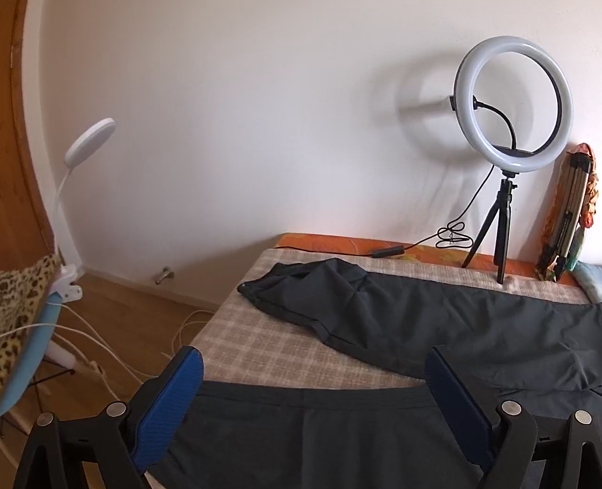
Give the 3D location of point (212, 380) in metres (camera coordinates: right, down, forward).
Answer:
(-0.120, 0.179, 0.339)

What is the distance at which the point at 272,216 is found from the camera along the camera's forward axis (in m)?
0.734

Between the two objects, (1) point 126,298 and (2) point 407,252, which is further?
(1) point 126,298

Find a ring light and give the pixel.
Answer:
[514, 106]

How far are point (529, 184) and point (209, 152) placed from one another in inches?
30.50

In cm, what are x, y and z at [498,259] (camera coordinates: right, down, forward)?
(39.4, 2.3, 47.7)

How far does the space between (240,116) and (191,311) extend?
2.348ft

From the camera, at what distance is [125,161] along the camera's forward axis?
0.804 metres

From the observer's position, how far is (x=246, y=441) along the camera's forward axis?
0.262 meters

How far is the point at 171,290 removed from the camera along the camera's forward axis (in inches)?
41.08

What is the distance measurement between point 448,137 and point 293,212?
1.324ft

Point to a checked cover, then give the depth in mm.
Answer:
[245, 326], 439 mm

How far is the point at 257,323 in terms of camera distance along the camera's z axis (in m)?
0.443

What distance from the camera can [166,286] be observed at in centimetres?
104.2

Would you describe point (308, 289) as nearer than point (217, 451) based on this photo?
No

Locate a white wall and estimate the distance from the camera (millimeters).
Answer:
[273, 96], 580 millimeters

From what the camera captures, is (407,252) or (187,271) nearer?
(407,252)

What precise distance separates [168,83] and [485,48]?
2.378 ft

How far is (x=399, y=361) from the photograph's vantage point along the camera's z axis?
13.48 inches

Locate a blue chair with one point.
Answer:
(32, 363)

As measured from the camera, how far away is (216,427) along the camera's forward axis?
278 mm

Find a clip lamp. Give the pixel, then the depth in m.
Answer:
(85, 143), 0.294 m

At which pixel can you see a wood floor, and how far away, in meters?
(132, 303), 1.051 meters
